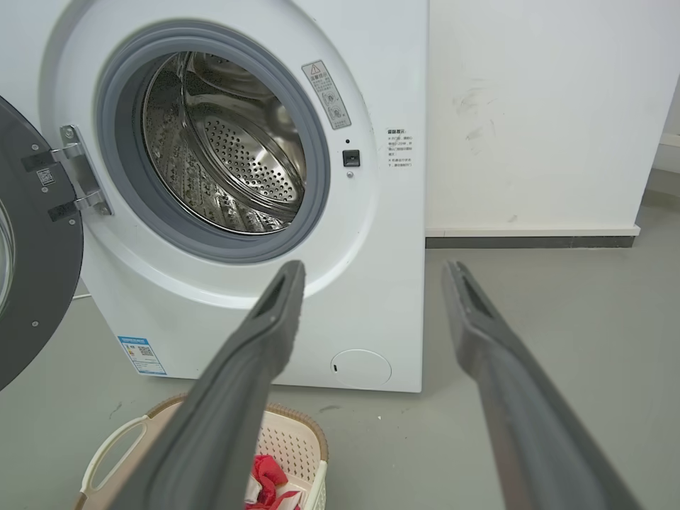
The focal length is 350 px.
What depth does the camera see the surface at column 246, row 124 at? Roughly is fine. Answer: 0.85 metres.
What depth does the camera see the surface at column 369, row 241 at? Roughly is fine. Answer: 0.50 metres.
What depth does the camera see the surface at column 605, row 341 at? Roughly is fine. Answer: 0.74 metres.
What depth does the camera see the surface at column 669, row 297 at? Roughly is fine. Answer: 0.82 metres.
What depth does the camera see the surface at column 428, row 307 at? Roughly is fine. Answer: 0.92 metres.
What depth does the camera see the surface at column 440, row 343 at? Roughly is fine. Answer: 0.80 metres.
